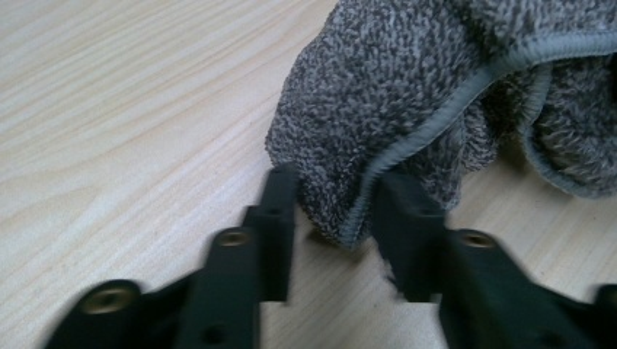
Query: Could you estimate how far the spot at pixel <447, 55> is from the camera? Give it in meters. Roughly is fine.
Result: 0.07 meters.
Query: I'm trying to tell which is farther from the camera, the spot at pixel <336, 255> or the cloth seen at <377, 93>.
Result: The spot at pixel <336, 255>.
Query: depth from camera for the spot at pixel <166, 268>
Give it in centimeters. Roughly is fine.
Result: 12 centimeters.
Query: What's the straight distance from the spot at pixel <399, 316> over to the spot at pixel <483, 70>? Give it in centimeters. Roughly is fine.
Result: 8 centimeters.
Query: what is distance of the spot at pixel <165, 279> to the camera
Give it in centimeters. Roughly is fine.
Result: 11 centimeters.
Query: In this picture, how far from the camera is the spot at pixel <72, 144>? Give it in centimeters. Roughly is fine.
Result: 14 centimeters.
